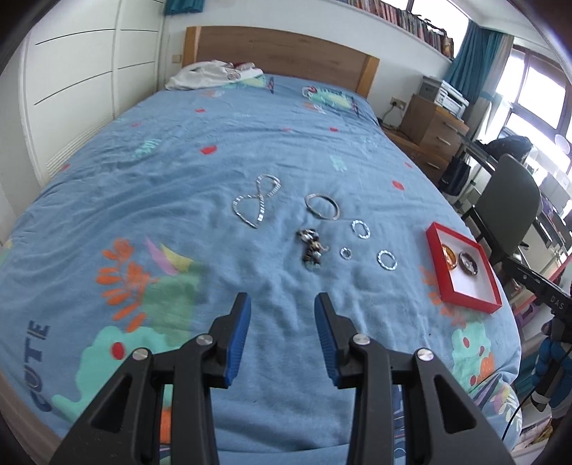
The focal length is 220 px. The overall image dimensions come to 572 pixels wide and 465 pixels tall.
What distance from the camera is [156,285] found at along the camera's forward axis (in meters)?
0.254

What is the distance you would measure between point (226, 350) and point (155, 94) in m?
1.408

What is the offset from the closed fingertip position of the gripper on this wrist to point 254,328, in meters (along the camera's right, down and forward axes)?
(-0.034, 0.072, 0.122)

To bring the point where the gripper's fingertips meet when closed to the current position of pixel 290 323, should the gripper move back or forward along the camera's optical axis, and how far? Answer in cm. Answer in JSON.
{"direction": "forward", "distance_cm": 13.4}

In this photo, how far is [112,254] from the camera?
0.262m

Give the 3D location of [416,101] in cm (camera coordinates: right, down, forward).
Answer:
(121.3, -127.2, 141.9)

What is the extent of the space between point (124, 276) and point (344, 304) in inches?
12.47

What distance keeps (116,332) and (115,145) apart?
562 mm

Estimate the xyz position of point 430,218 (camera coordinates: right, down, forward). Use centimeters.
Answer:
(40.6, -6.1, 50.6)

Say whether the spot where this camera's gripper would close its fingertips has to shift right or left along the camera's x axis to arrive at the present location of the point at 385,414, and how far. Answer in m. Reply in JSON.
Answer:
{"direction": "right", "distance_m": 0.028}

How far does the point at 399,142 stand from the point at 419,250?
1499 millimetres

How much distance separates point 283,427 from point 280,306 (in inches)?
6.14

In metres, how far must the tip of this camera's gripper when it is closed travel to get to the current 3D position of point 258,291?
0.160

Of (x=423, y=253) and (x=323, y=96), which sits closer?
(x=423, y=253)

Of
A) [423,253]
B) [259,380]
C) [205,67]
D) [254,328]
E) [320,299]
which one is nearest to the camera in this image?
[320,299]

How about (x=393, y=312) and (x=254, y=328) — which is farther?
(x=393, y=312)

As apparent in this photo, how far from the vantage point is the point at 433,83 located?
1174 millimetres

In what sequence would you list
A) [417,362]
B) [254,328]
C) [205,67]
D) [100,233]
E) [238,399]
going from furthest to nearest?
[205,67]
[100,233]
[254,328]
[238,399]
[417,362]

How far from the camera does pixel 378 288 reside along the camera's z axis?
318mm

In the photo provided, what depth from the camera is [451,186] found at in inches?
56.38

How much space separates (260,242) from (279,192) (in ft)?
0.435

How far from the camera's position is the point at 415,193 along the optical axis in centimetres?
59.2

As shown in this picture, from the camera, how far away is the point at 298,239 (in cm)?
35.4

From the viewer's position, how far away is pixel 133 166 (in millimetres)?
400

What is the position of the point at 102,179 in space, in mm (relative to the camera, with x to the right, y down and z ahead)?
(-417, -142, 363)

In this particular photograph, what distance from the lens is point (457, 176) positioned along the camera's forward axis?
1.355m

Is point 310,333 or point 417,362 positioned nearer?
point 417,362
